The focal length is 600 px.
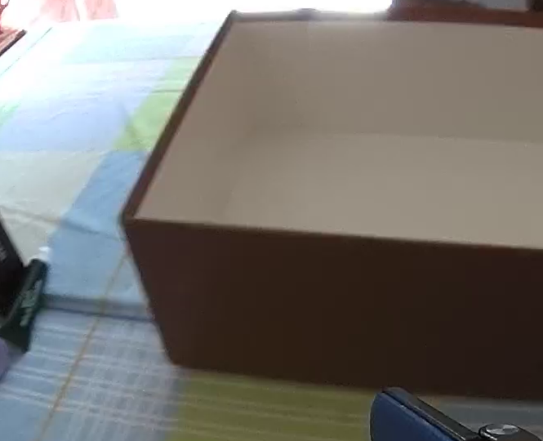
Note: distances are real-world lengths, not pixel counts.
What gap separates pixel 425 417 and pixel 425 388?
226 millimetres

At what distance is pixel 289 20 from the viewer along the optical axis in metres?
0.447

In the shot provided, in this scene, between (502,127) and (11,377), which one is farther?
(502,127)

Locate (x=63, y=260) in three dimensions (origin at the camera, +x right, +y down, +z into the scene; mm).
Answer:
(-153, 29, 431)

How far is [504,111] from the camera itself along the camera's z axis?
46.5 centimetres

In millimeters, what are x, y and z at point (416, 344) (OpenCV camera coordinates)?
(73, 61, 295)

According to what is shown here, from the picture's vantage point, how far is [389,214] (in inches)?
17.07

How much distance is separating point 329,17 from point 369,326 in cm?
25.1

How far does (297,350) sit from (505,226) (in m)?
0.192

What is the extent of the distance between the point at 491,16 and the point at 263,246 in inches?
10.95

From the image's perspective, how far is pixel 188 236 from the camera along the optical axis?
27.4 centimetres

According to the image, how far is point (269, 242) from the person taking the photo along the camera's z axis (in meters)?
0.265

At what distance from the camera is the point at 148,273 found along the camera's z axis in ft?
0.980

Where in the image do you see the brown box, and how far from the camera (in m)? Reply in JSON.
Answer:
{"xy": [447, 309], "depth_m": 0.271}

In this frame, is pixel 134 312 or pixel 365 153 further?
pixel 365 153

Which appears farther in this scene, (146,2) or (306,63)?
(146,2)

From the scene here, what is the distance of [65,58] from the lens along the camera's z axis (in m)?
0.686

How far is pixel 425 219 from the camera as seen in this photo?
428 mm
